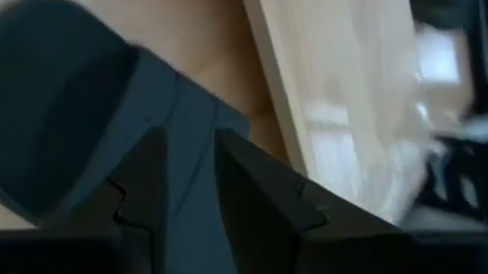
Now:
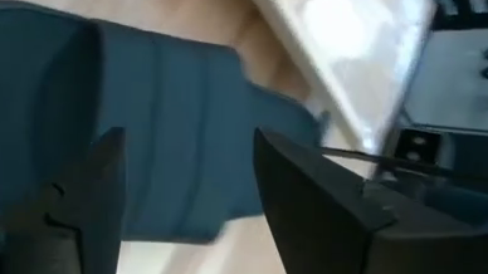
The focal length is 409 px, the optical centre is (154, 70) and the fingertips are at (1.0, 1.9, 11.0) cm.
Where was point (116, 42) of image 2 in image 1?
[146, 67]
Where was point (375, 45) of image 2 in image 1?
[366, 183]
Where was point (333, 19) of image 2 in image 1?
[335, 151]
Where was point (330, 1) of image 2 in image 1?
[335, 135]
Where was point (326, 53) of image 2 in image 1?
[323, 177]
